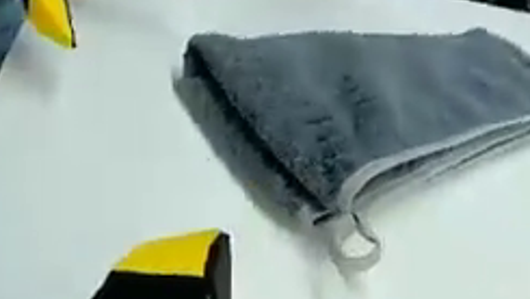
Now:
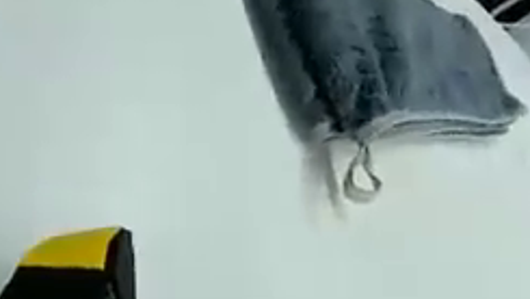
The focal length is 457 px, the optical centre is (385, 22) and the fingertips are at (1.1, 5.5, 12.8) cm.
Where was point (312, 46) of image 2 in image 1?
[265, 140]
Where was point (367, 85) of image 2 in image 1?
[329, 150]
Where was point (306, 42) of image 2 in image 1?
[260, 140]
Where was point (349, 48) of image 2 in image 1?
[303, 124]
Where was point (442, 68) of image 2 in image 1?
[451, 91]
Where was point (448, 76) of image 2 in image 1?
[463, 95]
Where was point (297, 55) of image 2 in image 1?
[256, 156]
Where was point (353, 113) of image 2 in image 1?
[324, 185]
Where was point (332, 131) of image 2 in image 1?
[314, 211]
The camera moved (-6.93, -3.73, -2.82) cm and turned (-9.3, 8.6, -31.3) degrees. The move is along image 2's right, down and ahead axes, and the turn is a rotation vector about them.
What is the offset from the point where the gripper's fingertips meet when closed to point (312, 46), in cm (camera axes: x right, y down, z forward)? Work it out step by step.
Same point in image 1: (265, 140)
Lens distortion: small
With the camera's turn undone = (265, 140) rotated by (9.3, -8.6, 31.3) degrees = (167, -29)
Parallax in x = 167 - 312 = -145 px
Pixels from centre = 167 - 385 = -218 px
Depth = (focal length * move right - pixels from centre * move ahead) / parallax = (457 * (-6.93) - (-218) * (-2.82)) / (-145) = (-3167.01 - 614.76) / (-145) = -3781.77 / (-145) = 26.1 cm
Right of the camera = (x - centre x) * depth / focal length = (312 - 385) * 26.1 / 457 = -4.2 cm
Down from the camera = (y - centre y) * depth / focal length = (46 - 22) * 26.1 / 457 = 1.4 cm
Offset = (right, down, depth) - fingertips = (-4.2, 1.4, 26.1) - (1.1, 5.5, 12.8) = (-5.3, -4.1, 13.3) cm
Would the fingertips close on that exact spot? no
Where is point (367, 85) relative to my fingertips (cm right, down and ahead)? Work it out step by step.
Same point in image 1: (329, 150)
Lens distortion: small
With the camera's turn undone = (329, 150) rotated by (9.3, -8.6, 31.3) degrees = (223, 13)
Parallax in x = 223 - 367 = -144 px
Pixels from centre = 223 - 385 = -162 px
Depth = (focal length * move right - pixels from centre * move ahead) / parallax = (457 * (-6.93) - (-162) * (-2.82)) / (-144) = (-3167.01 - 456.84) / (-144) = -3623.85 / (-144) = 25.2 cm
Right of the camera = (x - centre x) * depth / focal length = (367 - 385) * 25.2 / 457 = -1.0 cm
Down from the camera = (y - centre y) * depth / focal length = (85 - 22) * 25.2 / 457 = 3.5 cm
Offset = (right, down, depth) - fingertips = (-1.0, 3.5, 25.2) - (1.1, 5.5, 12.8) = (-2.1, -2.0, 12.4) cm
Would the fingertips close on that exact spot? no
